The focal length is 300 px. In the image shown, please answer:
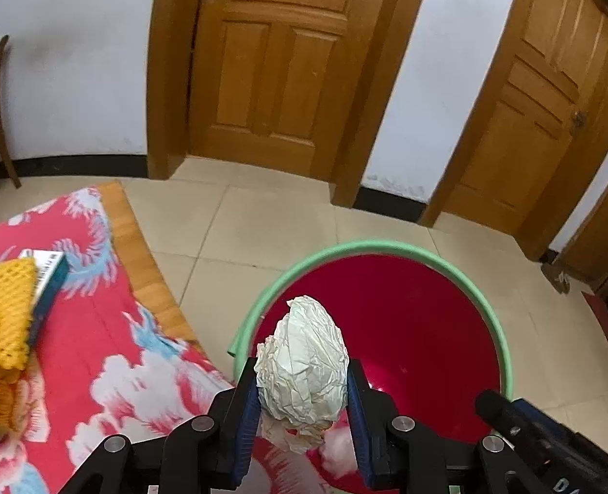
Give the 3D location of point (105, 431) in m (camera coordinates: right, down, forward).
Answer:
(-0.111, 0.096, 0.114)

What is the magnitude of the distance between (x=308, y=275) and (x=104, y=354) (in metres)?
0.194

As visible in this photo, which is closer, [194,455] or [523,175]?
[194,455]

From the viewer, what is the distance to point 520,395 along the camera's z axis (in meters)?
0.792

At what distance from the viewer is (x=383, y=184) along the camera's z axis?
1.326 m

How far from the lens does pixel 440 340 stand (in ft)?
1.027

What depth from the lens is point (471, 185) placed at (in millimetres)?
1501

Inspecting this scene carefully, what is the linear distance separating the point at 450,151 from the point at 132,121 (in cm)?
142.0

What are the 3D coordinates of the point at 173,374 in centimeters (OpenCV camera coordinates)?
(-7.6, 7.2, 15.1)

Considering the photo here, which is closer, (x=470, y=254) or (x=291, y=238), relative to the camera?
(x=291, y=238)

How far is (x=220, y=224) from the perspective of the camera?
3.726 feet

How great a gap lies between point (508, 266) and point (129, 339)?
1771mm

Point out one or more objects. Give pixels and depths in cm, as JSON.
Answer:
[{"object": "red floral cloth", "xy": [85, 355], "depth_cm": 14.4}, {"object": "crumpled white paper ball", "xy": [304, 370], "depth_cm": 9.2}, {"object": "teal box", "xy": [49, 280], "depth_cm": 16.1}]

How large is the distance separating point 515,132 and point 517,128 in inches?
1.12

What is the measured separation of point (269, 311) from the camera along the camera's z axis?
0.260 m

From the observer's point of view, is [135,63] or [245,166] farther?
[245,166]

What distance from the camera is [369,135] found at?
1.162 m

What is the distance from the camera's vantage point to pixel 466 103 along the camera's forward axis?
1.028 m
